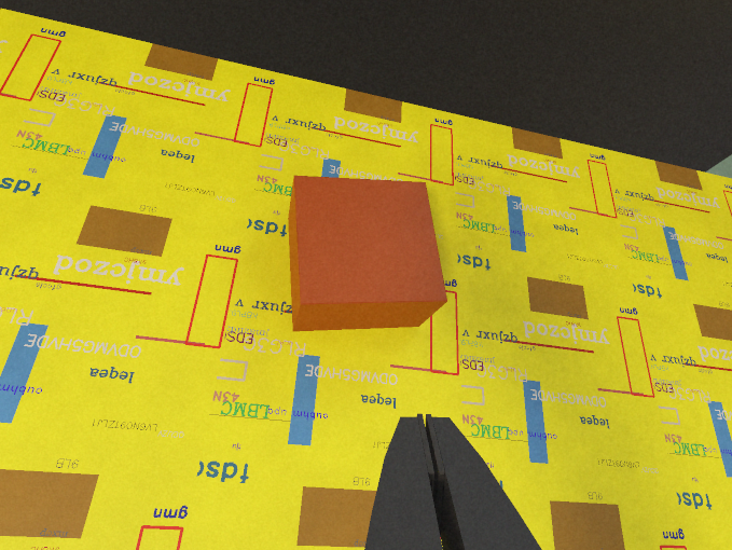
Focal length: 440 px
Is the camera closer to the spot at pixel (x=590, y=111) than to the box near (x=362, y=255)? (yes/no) no
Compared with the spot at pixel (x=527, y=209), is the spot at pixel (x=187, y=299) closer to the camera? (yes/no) yes
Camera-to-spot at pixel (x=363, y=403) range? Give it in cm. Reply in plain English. 36.5 centimetres from the camera.
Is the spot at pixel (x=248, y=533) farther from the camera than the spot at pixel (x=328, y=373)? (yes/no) no
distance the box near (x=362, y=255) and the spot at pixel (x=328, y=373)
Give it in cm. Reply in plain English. I get 10.5 centimetres.
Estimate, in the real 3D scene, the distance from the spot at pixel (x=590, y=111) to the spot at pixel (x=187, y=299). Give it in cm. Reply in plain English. I get 84.9 centimetres.
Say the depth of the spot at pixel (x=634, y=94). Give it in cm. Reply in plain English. It's 82.7 centimetres away.
